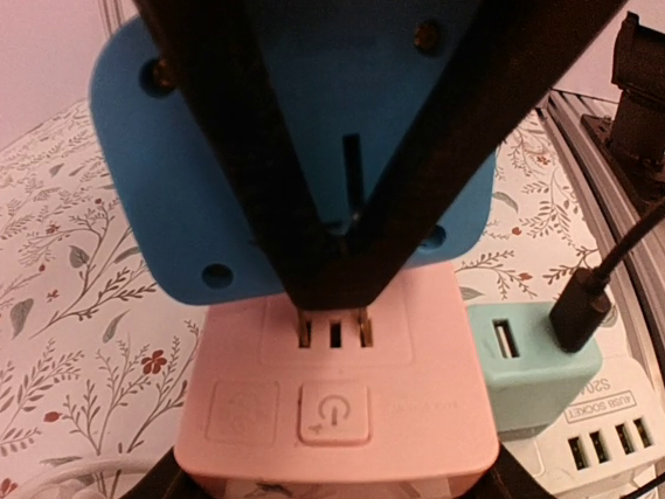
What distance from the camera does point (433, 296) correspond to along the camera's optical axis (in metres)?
0.086

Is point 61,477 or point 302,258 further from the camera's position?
point 61,477

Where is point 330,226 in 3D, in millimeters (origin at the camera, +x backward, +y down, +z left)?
(-66, -4, 0)

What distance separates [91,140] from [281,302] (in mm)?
449

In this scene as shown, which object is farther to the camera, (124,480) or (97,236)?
(97,236)

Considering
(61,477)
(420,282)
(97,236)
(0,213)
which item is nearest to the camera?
(420,282)

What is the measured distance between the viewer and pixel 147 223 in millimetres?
62

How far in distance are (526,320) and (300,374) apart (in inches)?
2.37

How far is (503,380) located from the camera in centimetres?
8.4

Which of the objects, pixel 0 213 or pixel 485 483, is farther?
pixel 0 213

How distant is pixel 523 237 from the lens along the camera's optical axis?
0.241m

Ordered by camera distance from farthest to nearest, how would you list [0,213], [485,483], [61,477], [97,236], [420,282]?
[0,213], [97,236], [61,477], [420,282], [485,483]

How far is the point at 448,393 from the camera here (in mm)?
68

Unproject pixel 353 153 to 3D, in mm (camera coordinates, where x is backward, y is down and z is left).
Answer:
(-60, -15, -3)

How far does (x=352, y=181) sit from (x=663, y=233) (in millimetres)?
308

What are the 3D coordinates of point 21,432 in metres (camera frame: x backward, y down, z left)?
(-0.142, 0.092, 0.153)

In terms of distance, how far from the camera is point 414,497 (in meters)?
0.066

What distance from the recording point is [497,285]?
210mm

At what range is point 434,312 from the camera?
8.2 cm

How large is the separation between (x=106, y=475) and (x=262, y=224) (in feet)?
0.501

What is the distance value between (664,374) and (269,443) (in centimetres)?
20.7

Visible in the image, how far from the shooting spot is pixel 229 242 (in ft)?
0.217

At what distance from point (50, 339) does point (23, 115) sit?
48.7cm
